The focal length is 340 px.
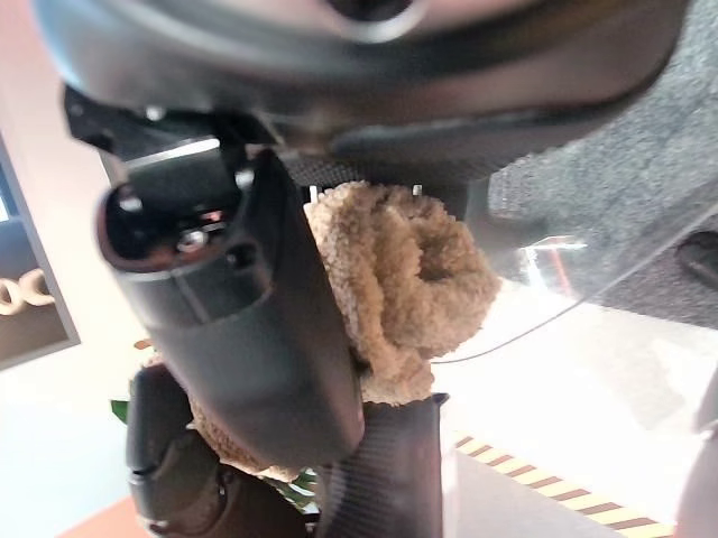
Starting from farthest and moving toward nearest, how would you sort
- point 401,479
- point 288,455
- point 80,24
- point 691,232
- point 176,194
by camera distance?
point 691,232 > point 401,479 > point 288,455 > point 176,194 > point 80,24

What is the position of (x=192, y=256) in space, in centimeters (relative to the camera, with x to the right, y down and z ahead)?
(-3.0, -0.4, 6.1)

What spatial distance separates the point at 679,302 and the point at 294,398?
2.308ft

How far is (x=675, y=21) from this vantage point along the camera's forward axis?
0.049 metres

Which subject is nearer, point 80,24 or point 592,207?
point 80,24

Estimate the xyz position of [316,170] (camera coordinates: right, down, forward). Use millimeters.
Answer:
(-10, -27, 84)

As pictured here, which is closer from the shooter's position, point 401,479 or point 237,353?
point 237,353

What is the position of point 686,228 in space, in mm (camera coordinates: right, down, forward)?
(470, -72, 482)

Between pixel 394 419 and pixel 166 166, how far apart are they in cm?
10.5

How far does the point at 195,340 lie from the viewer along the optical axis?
0.229ft

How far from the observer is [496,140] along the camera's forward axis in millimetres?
63

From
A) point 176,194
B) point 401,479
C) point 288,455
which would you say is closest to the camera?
point 176,194

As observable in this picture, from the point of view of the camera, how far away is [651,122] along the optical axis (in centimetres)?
47.5

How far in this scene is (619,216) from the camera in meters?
0.536

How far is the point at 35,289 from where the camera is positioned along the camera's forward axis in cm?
119.7

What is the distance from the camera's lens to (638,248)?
0.535 metres

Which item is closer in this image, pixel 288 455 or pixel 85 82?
pixel 85 82

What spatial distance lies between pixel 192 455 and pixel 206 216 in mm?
110

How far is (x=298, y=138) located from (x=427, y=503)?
0.130 meters

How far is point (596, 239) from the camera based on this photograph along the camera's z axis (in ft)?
1.872

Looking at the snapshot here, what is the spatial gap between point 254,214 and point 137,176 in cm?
2.2

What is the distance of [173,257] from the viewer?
6.2 cm
